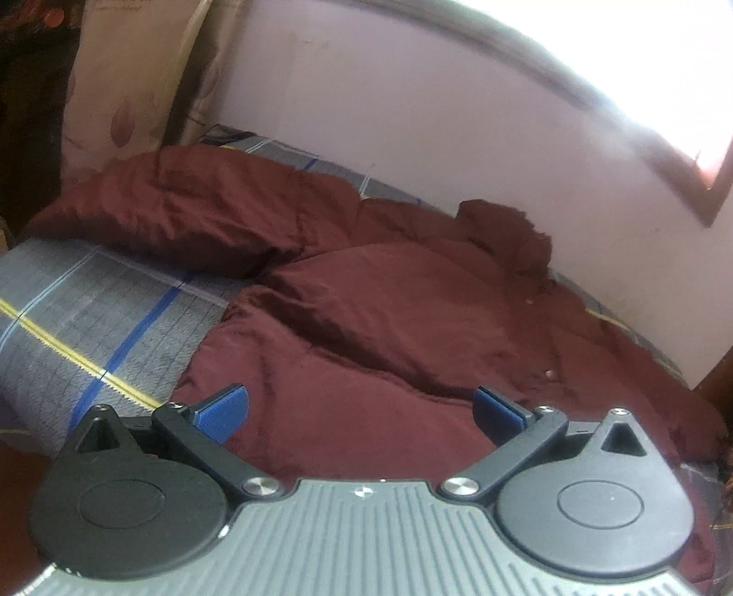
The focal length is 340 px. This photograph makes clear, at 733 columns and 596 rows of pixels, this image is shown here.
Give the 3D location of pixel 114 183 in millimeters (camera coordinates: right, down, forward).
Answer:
(-259, -131, 269)

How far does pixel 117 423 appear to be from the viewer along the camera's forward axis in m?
0.075

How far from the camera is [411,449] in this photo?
18.5 cm

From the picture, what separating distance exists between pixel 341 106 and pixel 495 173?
0.328 meters

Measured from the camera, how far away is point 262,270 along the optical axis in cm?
28.0

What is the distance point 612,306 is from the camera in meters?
0.684

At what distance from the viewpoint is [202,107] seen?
0.518m

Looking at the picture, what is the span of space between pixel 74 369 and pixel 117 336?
0.143 ft

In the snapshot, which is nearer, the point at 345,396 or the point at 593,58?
the point at 345,396

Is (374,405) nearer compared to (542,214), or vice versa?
(374,405)

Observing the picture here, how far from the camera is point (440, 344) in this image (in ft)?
0.885

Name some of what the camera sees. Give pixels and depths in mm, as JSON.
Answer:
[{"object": "pale wall", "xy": [412, 115], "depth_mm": 571}, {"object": "grey plaid bedsheet", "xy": [92, 321], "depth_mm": 199}, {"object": "curtain", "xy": [128, 83], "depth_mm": 358}, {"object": "large maroon garment", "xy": [390, 312], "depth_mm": 268}]

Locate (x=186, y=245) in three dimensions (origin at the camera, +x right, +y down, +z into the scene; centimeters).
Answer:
(-14.8, -5.3, 25.6)

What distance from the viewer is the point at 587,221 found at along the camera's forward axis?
1.967 feet

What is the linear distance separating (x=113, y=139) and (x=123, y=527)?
605 mm

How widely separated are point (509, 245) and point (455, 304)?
26.5 cm

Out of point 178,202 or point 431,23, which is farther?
point 431,23

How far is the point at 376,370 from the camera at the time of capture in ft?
0.737
